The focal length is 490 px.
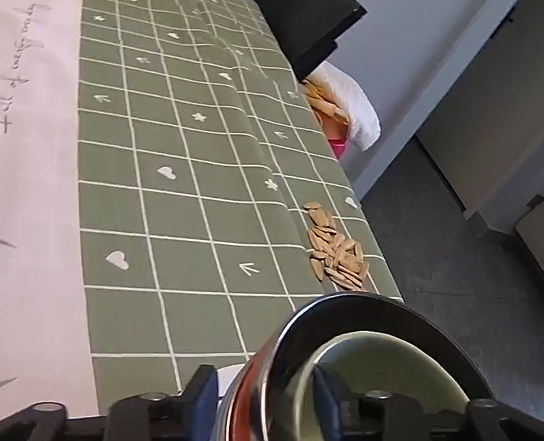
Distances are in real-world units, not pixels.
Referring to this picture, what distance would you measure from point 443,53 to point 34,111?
1377 mm

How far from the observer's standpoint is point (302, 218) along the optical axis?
430 mm

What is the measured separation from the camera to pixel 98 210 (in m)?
0.322

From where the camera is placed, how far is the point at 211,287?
32.3 cm

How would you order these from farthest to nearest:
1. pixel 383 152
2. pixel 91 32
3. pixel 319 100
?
pixel 383 152, pixel 319 100, pixel 91 32

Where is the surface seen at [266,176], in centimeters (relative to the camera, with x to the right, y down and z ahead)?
(-0.5, -4.0, 44.4)

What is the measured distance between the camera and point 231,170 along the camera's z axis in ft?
1.410

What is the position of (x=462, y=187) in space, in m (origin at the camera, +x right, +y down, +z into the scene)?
(1.068, -0.200, 2.596)

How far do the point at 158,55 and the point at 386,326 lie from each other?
445mm

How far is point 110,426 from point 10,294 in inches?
7.83

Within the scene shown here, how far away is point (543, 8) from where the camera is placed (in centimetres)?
220.3

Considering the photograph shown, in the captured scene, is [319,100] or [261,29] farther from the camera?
[319,100]

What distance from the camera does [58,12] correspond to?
499 millimetres

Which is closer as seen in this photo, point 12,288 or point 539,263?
point 12,288

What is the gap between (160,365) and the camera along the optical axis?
26.2 cm

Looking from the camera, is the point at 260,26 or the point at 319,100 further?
the point at 319,100

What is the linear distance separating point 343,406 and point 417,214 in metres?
2.231

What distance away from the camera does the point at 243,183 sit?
42.5 centimetres

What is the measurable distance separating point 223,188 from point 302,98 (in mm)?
262

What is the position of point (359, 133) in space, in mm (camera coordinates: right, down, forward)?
(204, -207, 1125)

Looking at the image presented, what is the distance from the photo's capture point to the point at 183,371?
0.267m

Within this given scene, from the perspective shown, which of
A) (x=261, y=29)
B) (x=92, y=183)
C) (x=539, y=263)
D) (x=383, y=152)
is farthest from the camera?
(x=539, y=263)

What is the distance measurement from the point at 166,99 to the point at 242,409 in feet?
1.243
